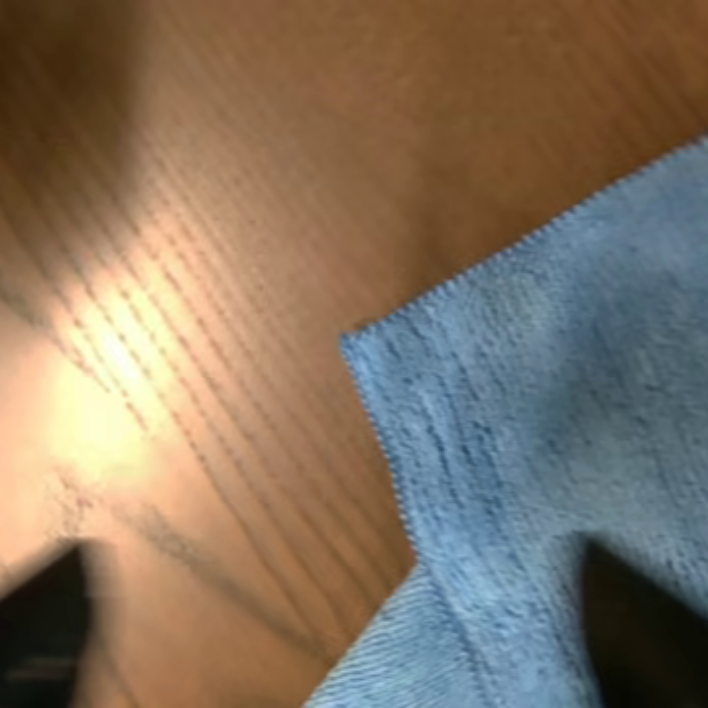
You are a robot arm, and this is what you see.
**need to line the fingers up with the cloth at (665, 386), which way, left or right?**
Right

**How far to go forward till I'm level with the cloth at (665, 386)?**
3.2 inches

